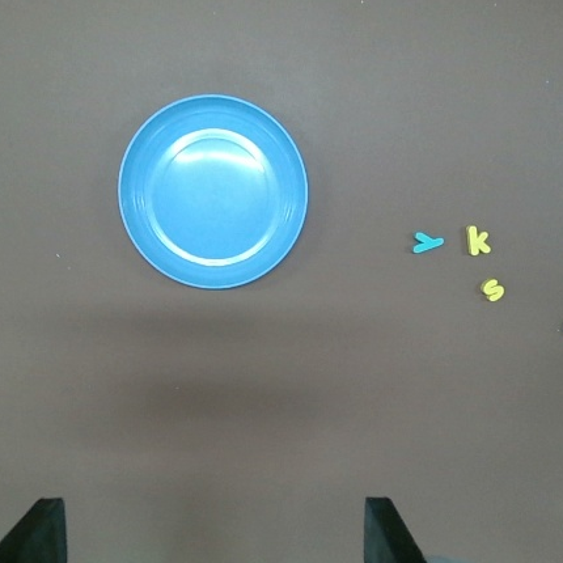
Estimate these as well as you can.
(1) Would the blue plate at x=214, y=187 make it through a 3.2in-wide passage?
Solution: No
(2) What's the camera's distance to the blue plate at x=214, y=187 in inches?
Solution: 21.5
